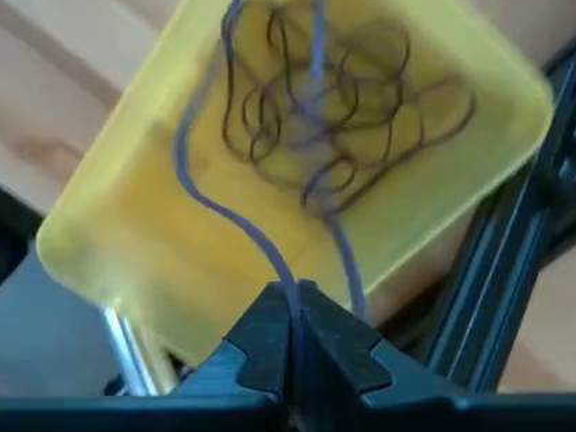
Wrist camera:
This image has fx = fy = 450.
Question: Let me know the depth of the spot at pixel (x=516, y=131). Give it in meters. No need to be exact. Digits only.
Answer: 0.17

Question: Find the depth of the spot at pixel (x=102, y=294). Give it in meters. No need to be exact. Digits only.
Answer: 0.21

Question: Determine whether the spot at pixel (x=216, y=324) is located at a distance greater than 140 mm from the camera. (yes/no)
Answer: Yes.

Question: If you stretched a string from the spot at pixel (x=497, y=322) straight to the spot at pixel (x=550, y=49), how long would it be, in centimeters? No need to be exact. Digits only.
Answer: 13

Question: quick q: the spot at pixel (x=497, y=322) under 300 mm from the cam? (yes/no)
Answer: Yes.

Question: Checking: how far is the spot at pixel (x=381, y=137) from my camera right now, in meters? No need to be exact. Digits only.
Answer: 0.23

